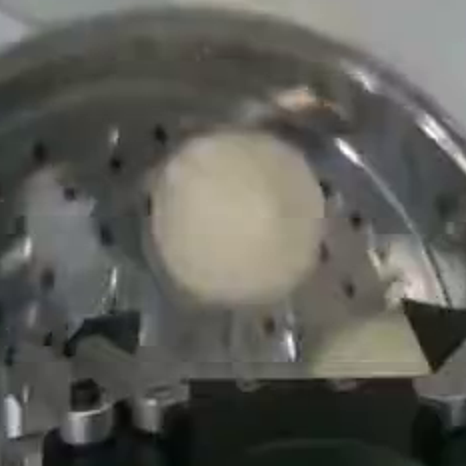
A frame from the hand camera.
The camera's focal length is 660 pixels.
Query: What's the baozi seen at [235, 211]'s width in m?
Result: 0.071 m.
